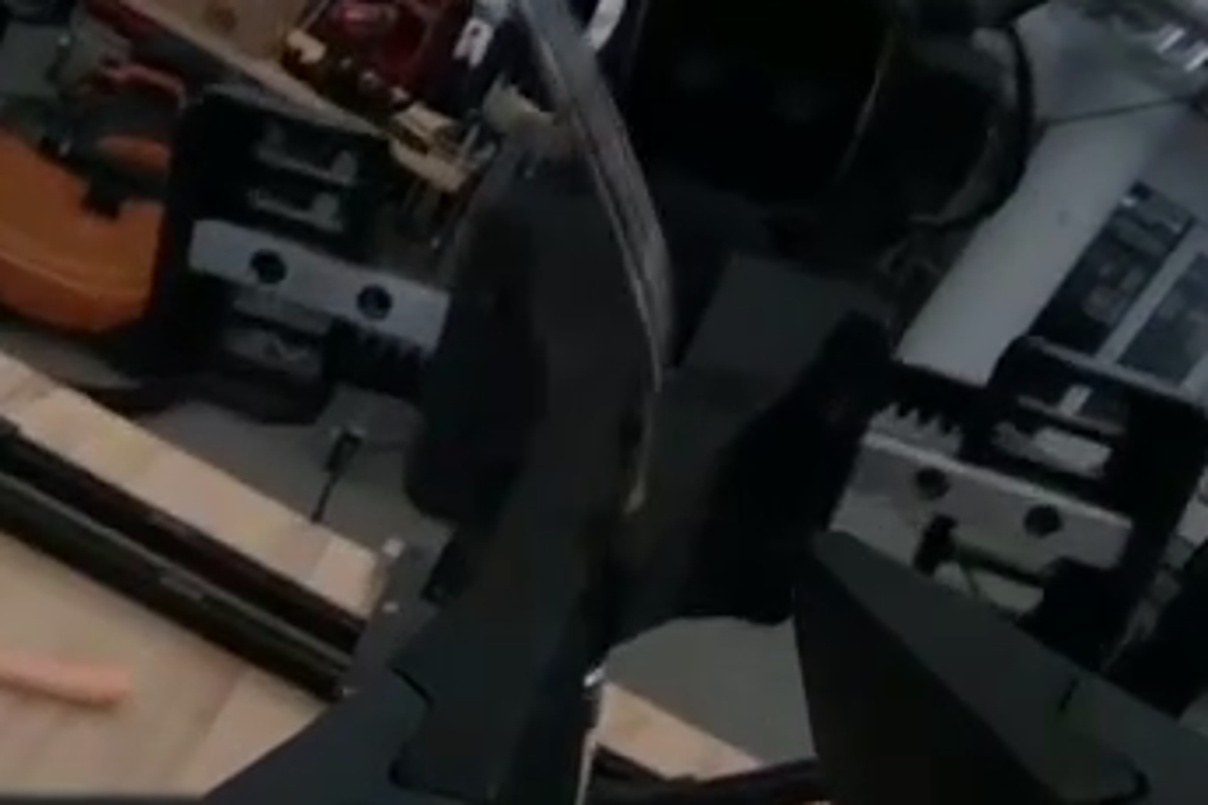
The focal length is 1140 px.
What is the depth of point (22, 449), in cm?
72.5
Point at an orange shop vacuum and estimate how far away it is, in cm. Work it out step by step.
Position in the image: (61, 197)
Opposite edges: (32, 321), (72, 93)
Size in the image = sqrt((72 - 32)^2 + (321 - 93)^2) = 231 px
Physical size ≈ 52.0 cm
Distance from the camera = focal length * physical size / size in the image = 1140 * 52.0 / 231 = 256.6 cm
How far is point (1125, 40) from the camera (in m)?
5.040
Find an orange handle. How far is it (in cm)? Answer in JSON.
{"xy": [85, 687], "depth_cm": 60.1}
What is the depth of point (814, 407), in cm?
18.5
